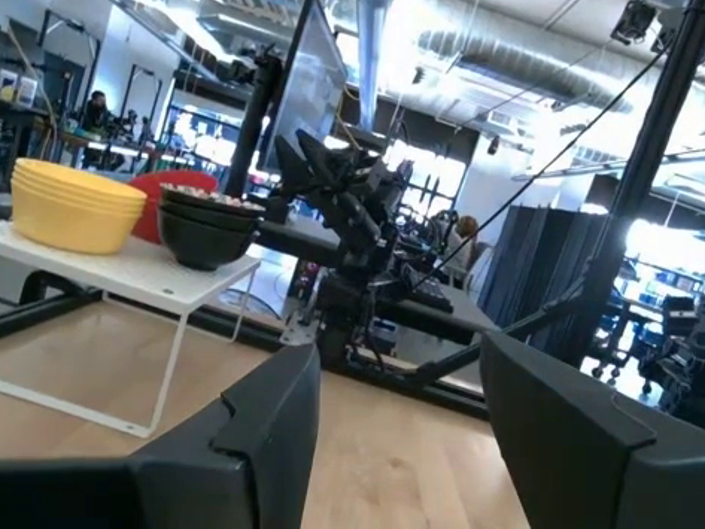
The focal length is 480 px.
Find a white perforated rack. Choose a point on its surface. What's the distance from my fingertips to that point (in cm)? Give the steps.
Where the fingertips would meet: pixel (395, 350), depth ≈ 11.0 cm
White perforated rack: pixel (140, 274), depth ≈ 45.4 cm
Forward = object depth - fingertip depth = 45.4 - 11.0 = 34.4 cm
Right of the fingertips ≈ -20.8 cm
Down from the fingertips ≈ -1.1 cm
Total distance = √(forward² + right² + down²) = √(34.4² + (-20.8)² + (-1.1)²) = 40.2 cm
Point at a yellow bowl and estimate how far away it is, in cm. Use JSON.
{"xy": [70, 228], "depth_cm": 42.8}
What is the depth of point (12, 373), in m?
0.473
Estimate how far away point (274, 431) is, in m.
0.070
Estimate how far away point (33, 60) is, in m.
4.240
